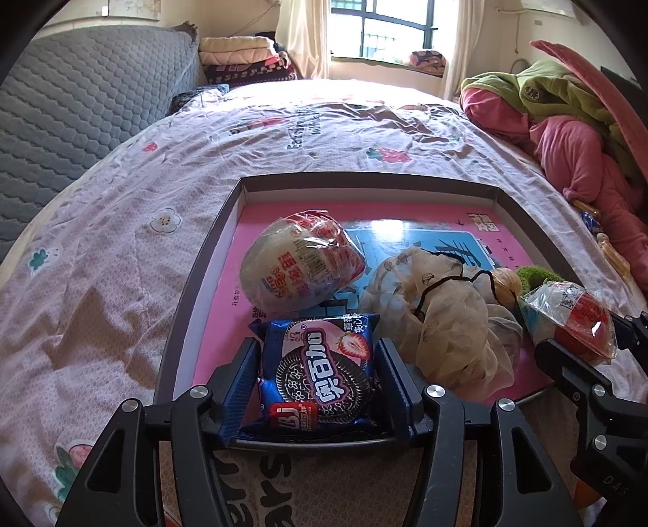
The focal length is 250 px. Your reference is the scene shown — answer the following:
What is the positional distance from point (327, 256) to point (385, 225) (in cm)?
11.0

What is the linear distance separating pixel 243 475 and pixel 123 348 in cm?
12.2

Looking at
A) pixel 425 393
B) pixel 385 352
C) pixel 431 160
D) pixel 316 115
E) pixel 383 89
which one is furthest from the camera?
pixel 383 89

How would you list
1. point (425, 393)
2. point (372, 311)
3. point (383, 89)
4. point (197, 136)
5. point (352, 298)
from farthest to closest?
1. point (383, 89)
2. point (197, 136)
3. point (352, 298)
4. point (372, 311)
5. point (425, 393)

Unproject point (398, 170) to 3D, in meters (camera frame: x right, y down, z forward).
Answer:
(0.107, -0.148, 0.308)

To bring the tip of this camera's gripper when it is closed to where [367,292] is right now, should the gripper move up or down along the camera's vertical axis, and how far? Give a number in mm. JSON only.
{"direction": "up", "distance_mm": 25}

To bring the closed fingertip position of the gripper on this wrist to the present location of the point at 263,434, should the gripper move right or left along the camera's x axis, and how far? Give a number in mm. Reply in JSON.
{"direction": "left", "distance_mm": 23}

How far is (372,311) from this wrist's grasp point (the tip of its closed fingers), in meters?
0.035

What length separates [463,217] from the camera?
231 millimetres

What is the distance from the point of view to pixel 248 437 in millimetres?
85

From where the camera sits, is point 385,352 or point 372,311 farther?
point 372,311

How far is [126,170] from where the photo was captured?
0.318 m

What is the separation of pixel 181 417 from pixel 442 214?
0.267 m

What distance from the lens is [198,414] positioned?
63 millimetres

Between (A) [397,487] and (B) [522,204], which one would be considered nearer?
(A) [397,487]

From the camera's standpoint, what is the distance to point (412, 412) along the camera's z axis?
6.7 cm

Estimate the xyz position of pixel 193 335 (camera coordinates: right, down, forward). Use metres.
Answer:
(-0.074, 0.033, 0.130)

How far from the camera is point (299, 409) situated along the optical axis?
3.52 inches

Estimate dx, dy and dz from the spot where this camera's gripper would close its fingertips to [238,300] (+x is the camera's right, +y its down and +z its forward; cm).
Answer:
(-5.5, -2.0, 3.1)

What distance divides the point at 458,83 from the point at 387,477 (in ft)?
10.156

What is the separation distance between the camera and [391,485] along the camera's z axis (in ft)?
0.281

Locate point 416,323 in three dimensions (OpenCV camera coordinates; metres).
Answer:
(0.045, 0.021, 0.109)

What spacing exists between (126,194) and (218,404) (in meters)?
0.345

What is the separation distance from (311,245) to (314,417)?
83 mm

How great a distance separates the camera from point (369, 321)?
0.123 meters

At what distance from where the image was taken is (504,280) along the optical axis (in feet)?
0.441

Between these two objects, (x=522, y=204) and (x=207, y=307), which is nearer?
(x=207, y=307)
